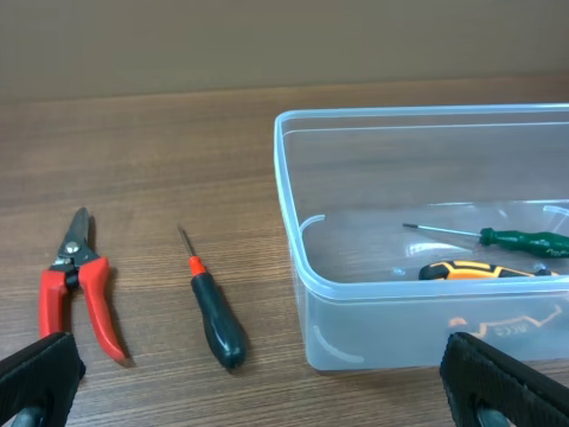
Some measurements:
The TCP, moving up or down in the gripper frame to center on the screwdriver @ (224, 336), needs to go 107 millimetres down.
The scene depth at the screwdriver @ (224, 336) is 248 millimetres.
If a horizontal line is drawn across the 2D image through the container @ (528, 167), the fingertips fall below it.
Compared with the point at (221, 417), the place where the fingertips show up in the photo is higher.
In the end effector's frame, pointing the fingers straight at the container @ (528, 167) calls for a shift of 244 millimetres to the right and 44 millimetres down.
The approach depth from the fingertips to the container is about 265 millimetres.
